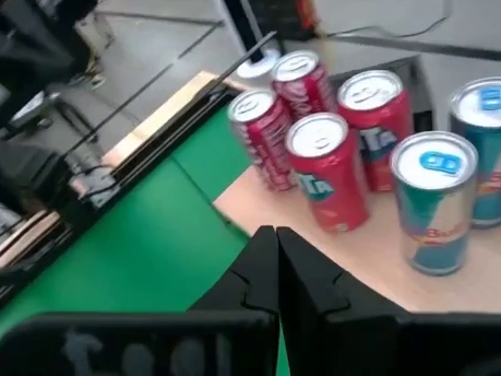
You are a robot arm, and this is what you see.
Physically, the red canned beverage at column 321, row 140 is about 126 millimetres in length.
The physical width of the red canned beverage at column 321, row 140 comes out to 57 millimetres.
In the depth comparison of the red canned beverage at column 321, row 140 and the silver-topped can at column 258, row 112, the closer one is the red canned beverage.
